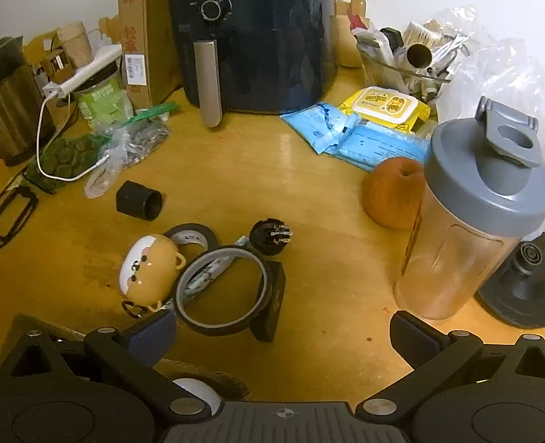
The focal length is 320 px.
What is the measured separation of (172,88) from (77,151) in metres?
0.24

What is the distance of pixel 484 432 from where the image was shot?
0.136ft

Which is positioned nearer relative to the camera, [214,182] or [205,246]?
[205,246]

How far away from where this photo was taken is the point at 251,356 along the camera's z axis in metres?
0.28

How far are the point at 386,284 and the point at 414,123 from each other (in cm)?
24.3

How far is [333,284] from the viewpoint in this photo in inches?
12.54

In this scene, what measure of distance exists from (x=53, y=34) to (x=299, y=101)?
117.0 cm

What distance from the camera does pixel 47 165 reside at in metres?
0.44

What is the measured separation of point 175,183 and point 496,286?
413 mm

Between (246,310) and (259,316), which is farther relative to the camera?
(246,310)

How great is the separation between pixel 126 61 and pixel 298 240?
0.44m

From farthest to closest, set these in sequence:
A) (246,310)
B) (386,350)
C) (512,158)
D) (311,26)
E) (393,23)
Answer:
(393,23), (311,26), (246,310), (386,350), (512,158)

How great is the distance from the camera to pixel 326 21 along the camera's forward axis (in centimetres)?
44.7

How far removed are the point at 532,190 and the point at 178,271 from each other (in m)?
0.29

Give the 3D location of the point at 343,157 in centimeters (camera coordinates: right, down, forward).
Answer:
(9.4, -8.6, 42.5)

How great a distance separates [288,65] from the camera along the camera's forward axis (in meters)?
0.46

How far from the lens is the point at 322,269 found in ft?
1.08

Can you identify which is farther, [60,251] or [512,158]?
[60,251]

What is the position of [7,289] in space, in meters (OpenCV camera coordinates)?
(-0.373, 0.090, 0.343)

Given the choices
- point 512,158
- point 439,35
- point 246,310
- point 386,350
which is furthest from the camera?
point 439,35

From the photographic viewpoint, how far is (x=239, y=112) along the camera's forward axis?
1.770 ft

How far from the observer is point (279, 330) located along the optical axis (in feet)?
0.96

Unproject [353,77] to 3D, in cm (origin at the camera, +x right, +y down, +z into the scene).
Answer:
(16.2, -29.1, 60.6)
